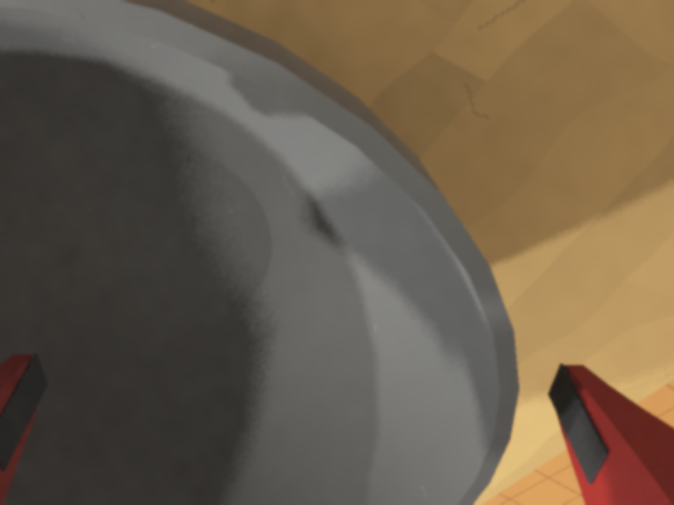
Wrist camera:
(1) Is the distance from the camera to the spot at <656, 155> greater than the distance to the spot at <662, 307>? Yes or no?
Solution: No
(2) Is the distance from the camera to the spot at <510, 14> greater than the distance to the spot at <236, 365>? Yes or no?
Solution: No
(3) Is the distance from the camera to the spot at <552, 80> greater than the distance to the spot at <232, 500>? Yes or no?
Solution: No
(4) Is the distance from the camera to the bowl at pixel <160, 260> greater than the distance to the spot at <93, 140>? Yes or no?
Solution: Yes
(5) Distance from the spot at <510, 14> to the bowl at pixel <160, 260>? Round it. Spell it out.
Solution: Ten centimetres
